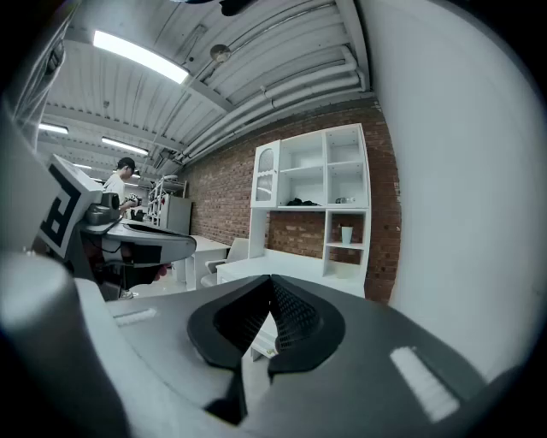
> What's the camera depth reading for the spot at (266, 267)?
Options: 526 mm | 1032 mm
1032 mm
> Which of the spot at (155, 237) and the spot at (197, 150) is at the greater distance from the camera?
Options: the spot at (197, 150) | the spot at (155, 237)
the spot at (197, 150)
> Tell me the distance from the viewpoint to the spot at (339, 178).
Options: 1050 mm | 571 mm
1050 mm
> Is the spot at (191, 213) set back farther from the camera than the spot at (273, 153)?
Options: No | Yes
Yes
